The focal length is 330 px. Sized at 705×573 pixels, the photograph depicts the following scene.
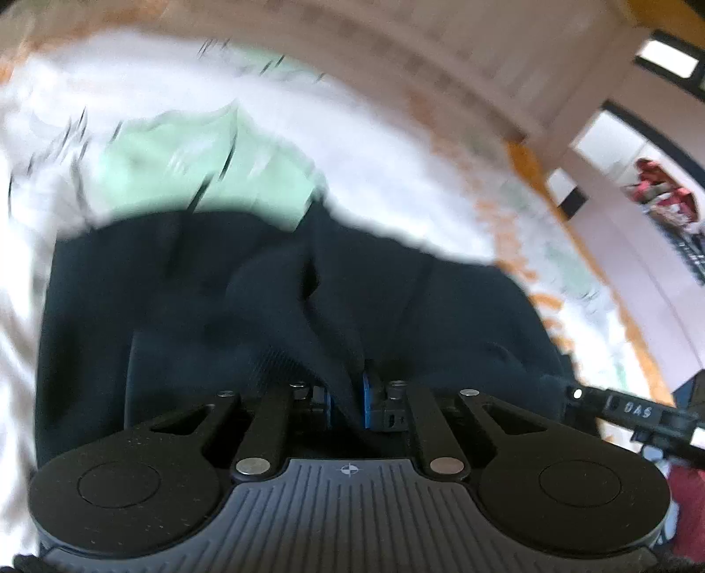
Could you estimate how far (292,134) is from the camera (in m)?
0.365

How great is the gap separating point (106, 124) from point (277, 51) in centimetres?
53.2

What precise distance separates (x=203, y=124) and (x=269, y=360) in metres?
0.301

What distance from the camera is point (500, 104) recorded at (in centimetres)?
93.4

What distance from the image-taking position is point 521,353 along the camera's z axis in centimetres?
21.3

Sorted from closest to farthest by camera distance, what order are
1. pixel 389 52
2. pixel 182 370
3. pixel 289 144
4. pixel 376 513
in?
pixel 376 513
pixel 182 370
pixel 289 144
pixel 389 52

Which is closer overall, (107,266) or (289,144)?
(107,266)

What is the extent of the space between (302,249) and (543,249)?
1.803 ft

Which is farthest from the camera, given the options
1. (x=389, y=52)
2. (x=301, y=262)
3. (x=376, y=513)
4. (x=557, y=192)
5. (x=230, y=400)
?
(x=557, y=192)

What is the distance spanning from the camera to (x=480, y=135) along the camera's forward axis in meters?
0.922

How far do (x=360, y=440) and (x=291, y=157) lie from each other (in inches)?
12.02

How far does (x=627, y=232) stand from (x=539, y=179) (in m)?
0.351

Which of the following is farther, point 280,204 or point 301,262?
point 280,204

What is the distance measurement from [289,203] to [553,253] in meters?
0.558

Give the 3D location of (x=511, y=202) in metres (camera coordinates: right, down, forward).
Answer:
(0.359, -0.200, 0.639)

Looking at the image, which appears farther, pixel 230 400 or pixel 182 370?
pixel 182 370

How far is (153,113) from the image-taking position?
0.882 ft

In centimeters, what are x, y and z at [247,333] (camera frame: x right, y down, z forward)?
(-4.7, 1.8, 14.8)

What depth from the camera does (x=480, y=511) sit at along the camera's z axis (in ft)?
0.151

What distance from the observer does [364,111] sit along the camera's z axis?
0.522 metres

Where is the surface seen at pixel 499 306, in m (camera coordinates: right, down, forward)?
(0.114, 0.009, 0.231)

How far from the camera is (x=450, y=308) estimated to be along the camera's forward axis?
21.3 centimetres

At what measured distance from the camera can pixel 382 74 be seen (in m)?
0.803
